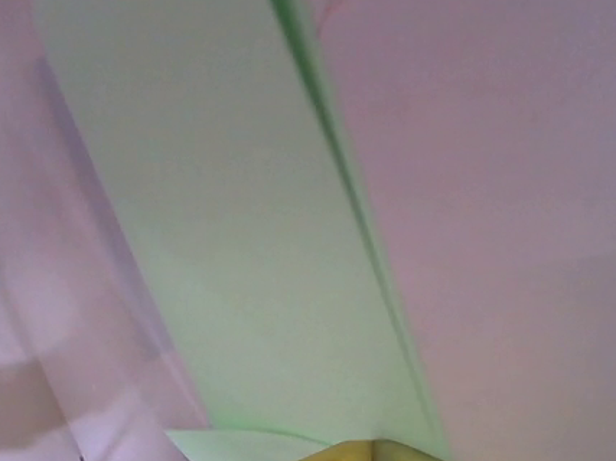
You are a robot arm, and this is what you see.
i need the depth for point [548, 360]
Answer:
0.054 m
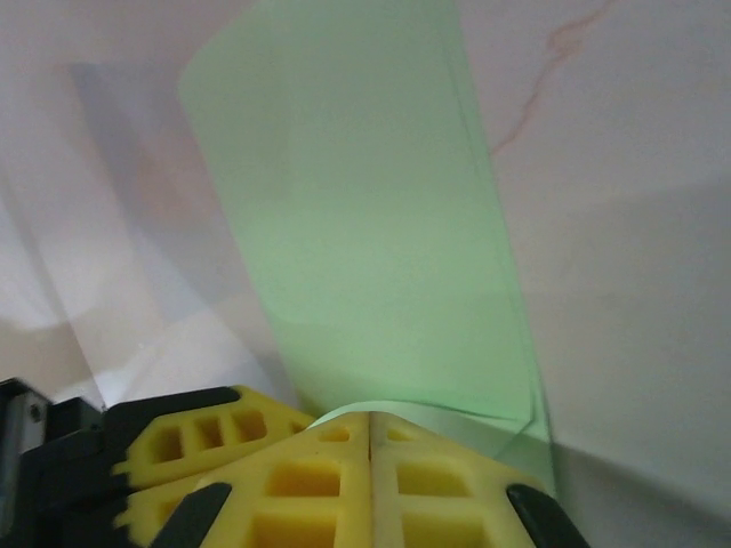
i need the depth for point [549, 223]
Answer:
0.074 m
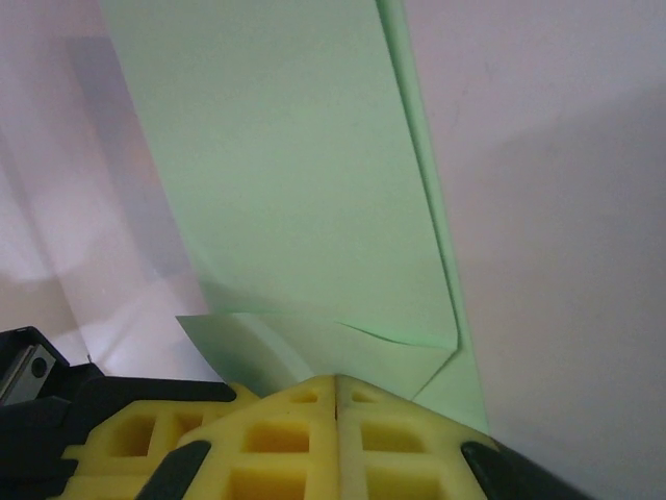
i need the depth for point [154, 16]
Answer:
0.096 m
